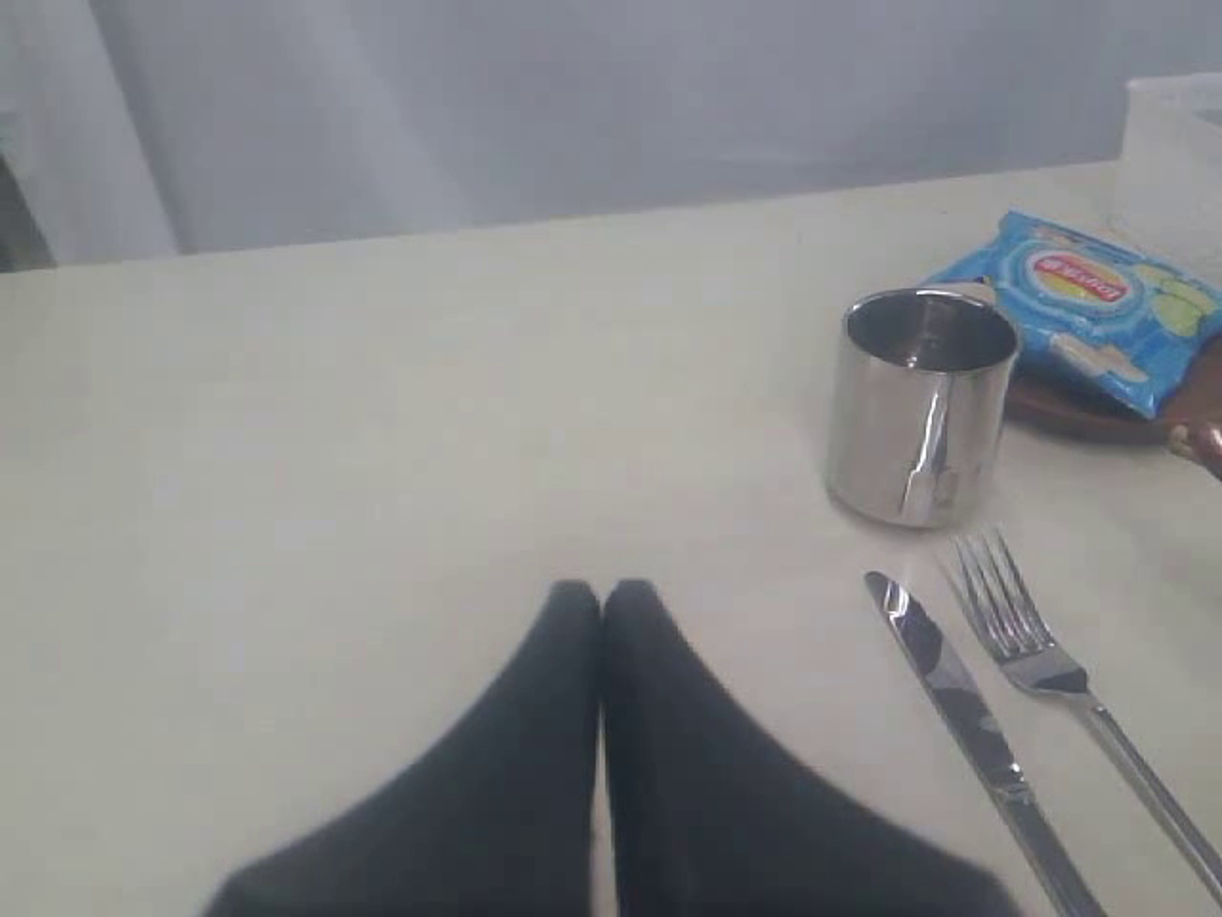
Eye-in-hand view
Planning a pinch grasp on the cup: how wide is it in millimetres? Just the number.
63

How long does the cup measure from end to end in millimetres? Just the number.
97

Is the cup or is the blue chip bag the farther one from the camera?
blue chip bag

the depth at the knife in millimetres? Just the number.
331

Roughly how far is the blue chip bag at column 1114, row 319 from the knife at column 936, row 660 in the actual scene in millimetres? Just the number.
221

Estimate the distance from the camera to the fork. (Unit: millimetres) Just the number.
354

